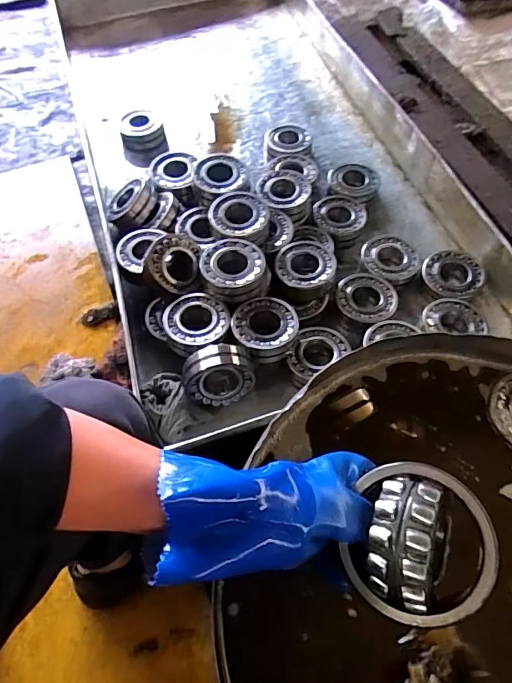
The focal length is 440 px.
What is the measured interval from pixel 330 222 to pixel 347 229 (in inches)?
1.36

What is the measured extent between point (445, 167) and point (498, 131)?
0.291 meters

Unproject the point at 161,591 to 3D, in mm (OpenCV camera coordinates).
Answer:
(-147, 392, 690)

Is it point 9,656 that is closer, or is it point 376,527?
point 376,527

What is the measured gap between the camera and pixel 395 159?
2.996 feet

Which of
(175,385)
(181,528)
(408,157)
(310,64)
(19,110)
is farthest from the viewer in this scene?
(19,110)

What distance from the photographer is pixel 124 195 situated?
839 mm

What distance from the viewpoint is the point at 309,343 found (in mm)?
732

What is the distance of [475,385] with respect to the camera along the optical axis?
544 mm

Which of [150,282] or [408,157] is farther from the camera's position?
[408,157]

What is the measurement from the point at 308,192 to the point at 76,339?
1.785ft

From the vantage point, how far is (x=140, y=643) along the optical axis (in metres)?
0.657

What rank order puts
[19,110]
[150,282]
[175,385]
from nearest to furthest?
[175,385], [150,282], [19,110]

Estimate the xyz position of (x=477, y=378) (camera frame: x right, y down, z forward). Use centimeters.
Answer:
(27.5, 4.6, 54.6)

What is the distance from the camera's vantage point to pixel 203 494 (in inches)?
11.76

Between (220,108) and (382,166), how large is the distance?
0.413 m

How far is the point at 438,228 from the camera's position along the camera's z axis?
86.5 centimetres

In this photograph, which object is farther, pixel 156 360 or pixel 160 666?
pixel 156 360

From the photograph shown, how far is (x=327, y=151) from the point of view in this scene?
961mm

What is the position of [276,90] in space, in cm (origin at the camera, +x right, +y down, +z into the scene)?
(4.9, -58.8, 103.2)

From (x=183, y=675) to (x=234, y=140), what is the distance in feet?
3.303

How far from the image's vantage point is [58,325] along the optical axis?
0.904m

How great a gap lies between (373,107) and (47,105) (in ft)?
3.030
